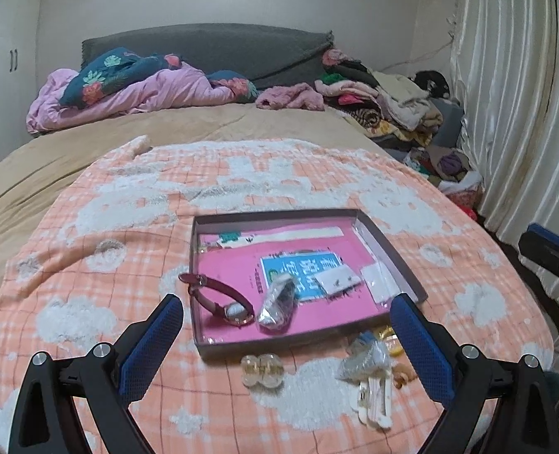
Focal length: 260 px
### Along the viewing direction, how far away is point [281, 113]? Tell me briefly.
It's roughly 1.278 m from the lens.

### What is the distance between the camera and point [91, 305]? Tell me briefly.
I'd say 0.267 m.

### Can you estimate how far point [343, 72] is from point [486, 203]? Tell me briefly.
That's roughly 1.389 m.

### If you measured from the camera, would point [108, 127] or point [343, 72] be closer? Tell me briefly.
It's point [108, 127].

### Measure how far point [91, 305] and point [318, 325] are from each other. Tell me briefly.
I get 0.306 m.

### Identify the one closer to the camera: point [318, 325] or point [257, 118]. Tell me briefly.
Closer: point [318, 325]

